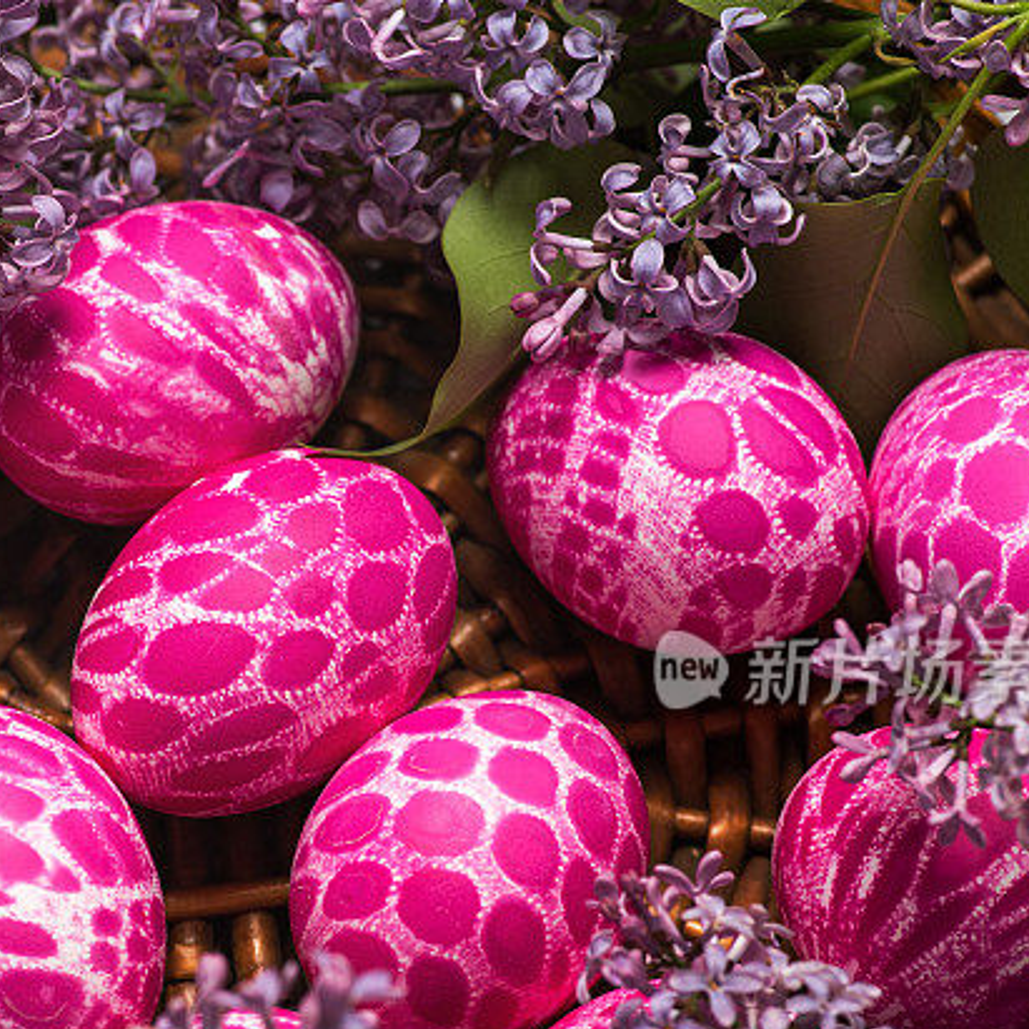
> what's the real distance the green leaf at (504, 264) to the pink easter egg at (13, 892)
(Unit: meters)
roughly 0.128 m
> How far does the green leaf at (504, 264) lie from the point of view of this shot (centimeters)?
roughly 41.2 cm
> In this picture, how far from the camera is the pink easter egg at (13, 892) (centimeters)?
roughly 37.2 cm
